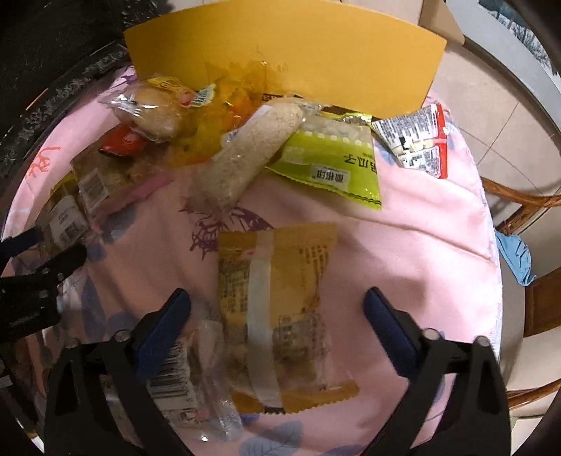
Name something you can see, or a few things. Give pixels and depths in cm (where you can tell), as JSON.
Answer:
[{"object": "wooden chair", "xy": [526, 200]}, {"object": "green packet", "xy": [333, 165], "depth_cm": 14.0}, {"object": "barcode", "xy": [182, 379], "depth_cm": 8.8}, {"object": "long pale roll", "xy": [245, 154], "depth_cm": 13.0}, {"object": "yellow wrapped snack", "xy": [277, 305]}]

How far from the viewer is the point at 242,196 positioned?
14.2 cm

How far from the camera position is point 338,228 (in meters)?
0.130

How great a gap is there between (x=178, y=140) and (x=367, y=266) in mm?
157

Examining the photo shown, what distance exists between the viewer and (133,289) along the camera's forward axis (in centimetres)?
11.1

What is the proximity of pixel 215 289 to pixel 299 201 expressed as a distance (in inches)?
3.01

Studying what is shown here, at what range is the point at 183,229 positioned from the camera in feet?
0.431

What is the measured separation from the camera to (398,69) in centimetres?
11.7

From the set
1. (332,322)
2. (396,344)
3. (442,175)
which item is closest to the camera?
(396,344)

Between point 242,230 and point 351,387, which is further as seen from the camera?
point 242,230

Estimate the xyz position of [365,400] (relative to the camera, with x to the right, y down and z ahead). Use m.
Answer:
(0.048, 0.093, 0.082)

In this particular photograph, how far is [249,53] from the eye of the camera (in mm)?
144

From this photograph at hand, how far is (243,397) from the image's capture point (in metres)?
0.081

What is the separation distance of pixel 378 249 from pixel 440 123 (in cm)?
13.2

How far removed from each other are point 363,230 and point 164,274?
12.7cm

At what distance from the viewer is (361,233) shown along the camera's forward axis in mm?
129

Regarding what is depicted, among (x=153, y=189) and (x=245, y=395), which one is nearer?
(x=245, y=395)

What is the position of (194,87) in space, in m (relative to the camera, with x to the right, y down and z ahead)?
(-0.092, -0.157, 0.189)
